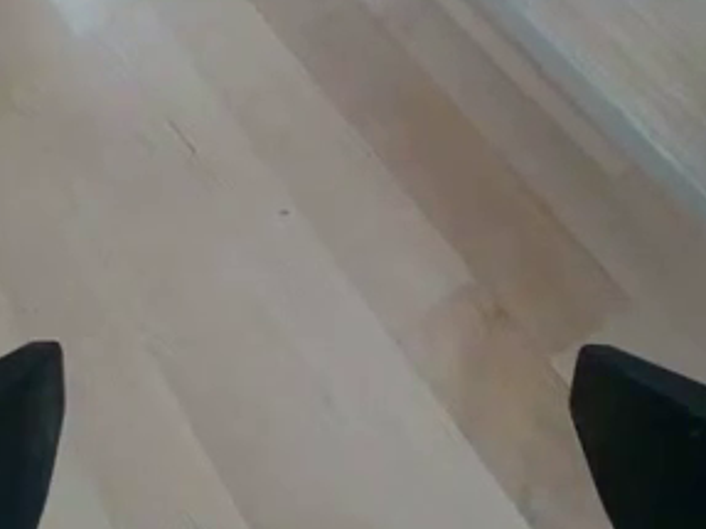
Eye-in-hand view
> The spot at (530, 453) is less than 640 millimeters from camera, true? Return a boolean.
True
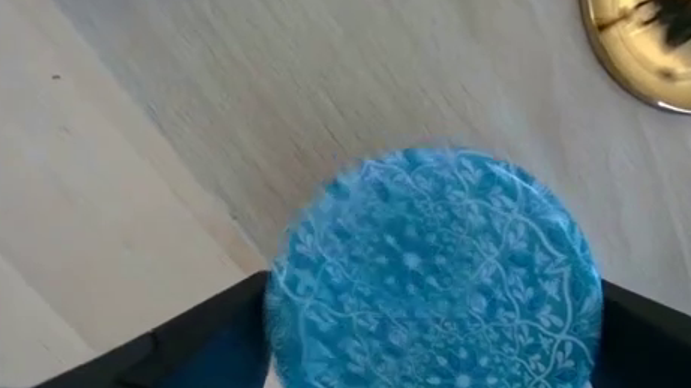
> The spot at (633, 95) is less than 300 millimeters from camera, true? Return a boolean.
True
